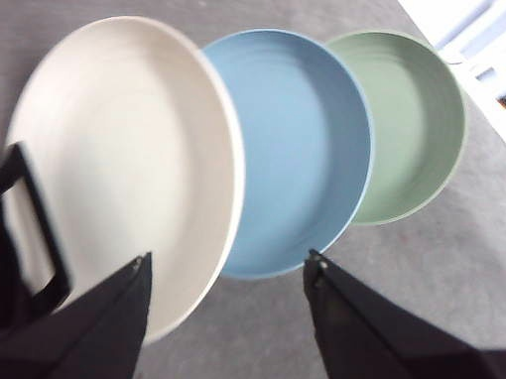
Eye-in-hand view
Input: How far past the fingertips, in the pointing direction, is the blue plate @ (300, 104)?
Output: 256 mm
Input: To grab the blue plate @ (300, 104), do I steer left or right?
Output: right
